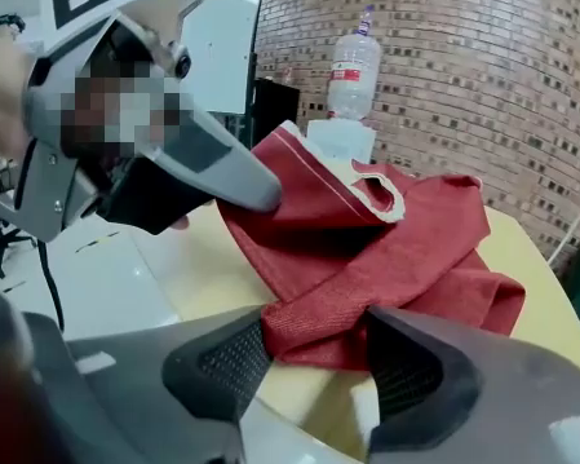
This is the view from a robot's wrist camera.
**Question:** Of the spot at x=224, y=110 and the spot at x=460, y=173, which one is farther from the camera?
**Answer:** The spot at x=224, y=110

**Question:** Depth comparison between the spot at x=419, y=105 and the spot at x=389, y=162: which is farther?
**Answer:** The spot at x=389, y=162

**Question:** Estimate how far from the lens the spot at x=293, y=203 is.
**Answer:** 129 mm

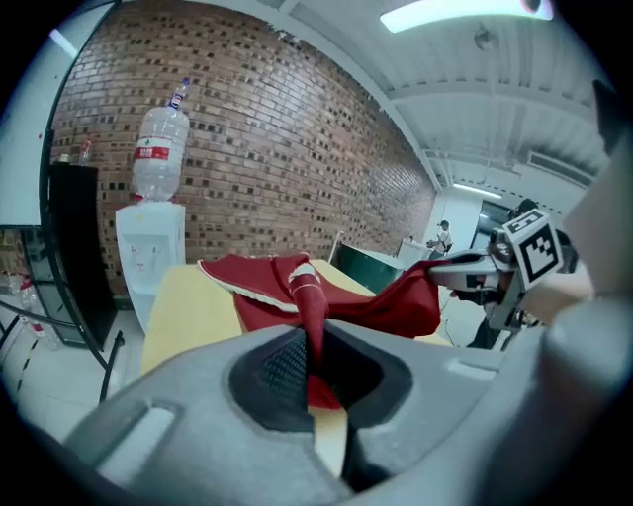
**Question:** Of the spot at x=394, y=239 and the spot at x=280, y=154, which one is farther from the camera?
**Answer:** The spot at x=394, y=239

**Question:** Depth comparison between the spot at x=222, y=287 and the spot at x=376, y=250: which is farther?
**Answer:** The spot at x=376, y=250

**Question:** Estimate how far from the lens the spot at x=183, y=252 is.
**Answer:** 755 mm

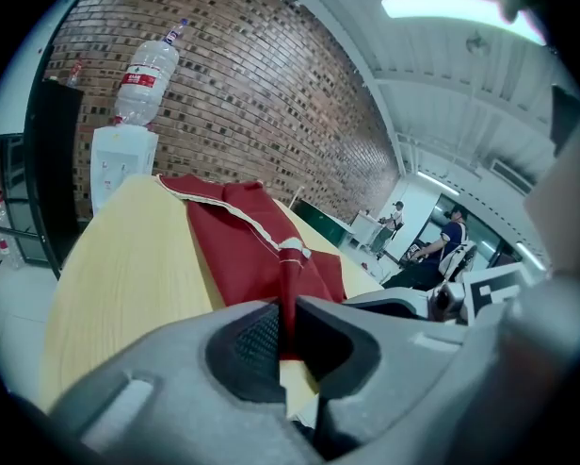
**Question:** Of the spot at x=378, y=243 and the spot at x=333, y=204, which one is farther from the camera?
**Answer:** The spot at x=378, y=243

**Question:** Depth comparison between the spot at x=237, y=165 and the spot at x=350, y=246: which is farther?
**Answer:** The spot at x=350, y=246

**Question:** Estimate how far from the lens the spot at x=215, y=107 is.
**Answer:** 742 mm

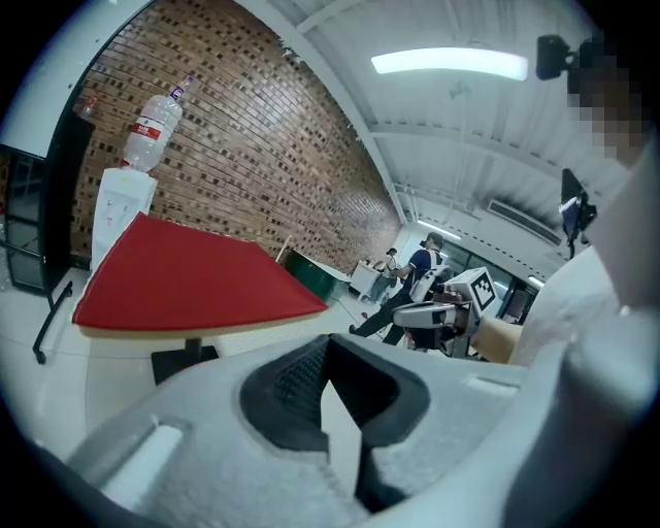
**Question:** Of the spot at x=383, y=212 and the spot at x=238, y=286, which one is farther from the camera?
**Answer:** The spot at x=383, y=212

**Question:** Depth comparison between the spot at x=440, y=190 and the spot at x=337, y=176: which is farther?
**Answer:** The spot at x=440, y=190

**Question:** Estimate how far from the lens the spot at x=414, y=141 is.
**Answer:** 1945 mm

